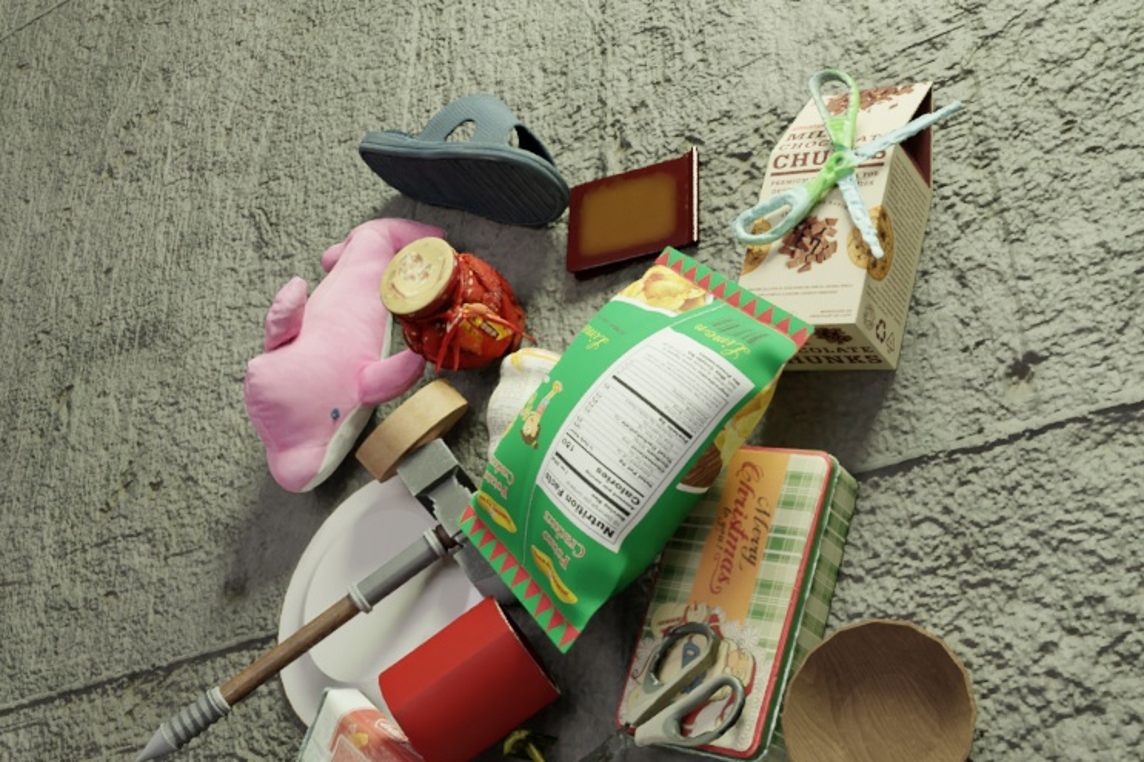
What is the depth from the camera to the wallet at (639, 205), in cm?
113.2
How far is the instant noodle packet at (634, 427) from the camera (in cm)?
94.4
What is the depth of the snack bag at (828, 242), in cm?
98.1
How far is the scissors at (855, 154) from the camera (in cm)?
94.5
